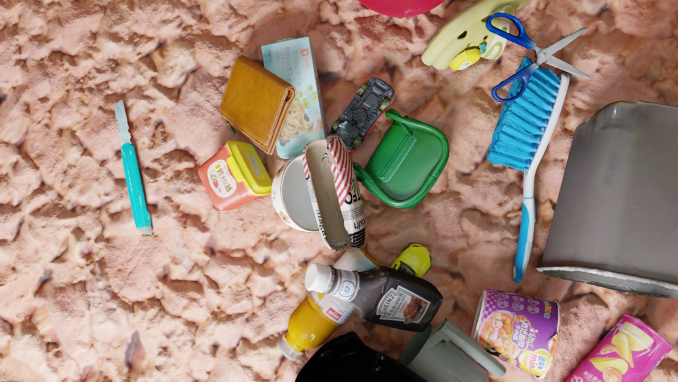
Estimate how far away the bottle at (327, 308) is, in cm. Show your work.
Opposite edges: (372, 255), (284, 356)
Actual size across the view ≈ 19.5 cm
Size in pixels = √((372 − 284)² + (356 − 255)²) = 134 px
Focal length ≈ 490 px
Distance = focal length × actual size ÷ size in pixels = 490 × 19.5 ÷ 134 = 71.3 cm
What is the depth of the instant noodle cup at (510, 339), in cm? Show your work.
Opposite edges: (473, 324), (557, 342)
Actual size across the view ≈ 11.9 cm
Size in pixels = √((557 − 473)² + (342 − 324)²) = 86 px
Distance = focal length × actual size ÷ size in pixels = 490 × 11.9 ÷ 86 = 67.8 cm
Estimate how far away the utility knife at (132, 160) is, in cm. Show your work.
Opposite edges: (116, 104), (145, 234)
Actual size across the view ≈ 21.3 cm
Size in pixels = √((145 − 116)² + (234 − 104)²) = 133 px
Distance = focal length × actual size ÷ size in pixels = 490 × 21.3 ÷ 133 = 78.5 cm
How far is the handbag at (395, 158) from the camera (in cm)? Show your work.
Opposite edges: (428, 123), (379, 200)
Actual size across the view ≈ 13.1 cm
Size in pixels = √((428 − 379)² + (200 − 123)²) = 91 px
Distance = focal length × actual size ÷ size in pixels = 490 × 13.1 ÷ 91 = 70.5 cm
